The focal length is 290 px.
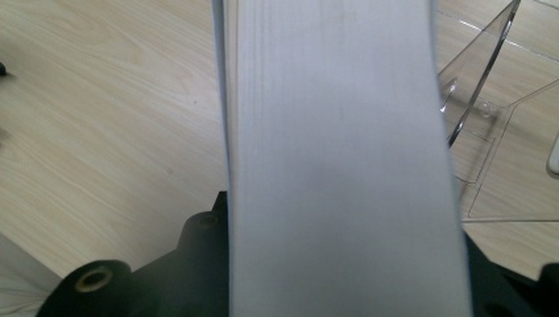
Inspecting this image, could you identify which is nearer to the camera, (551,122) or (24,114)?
(551,122)

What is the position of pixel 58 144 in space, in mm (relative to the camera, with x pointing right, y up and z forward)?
(-259, 16, 334)

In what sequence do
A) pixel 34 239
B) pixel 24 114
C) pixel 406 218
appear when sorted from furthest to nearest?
1. pixel 24 114
2. pixel 34 239
3. pixel 406 218

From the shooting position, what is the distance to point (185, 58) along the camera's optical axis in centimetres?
35.0

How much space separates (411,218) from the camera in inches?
2.56

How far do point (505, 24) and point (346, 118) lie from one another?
0.749ft

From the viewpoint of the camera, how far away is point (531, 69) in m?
0.326

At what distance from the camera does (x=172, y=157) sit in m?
0.323

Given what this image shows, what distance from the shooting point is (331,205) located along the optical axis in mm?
66

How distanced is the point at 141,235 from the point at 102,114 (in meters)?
0.153

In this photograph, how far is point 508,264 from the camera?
28.2 centimetres

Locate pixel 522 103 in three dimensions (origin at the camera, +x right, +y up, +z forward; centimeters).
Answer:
(27.2, 6.1, 31.7)

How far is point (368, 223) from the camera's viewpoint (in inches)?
2.55

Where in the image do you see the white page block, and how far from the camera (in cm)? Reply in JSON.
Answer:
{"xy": [336, 159], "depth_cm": 6.8}

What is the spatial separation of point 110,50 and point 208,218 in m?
0.368

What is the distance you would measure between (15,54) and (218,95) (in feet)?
0.901

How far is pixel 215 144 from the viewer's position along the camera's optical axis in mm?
323

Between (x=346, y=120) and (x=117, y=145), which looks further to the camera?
(x=117, y=145)
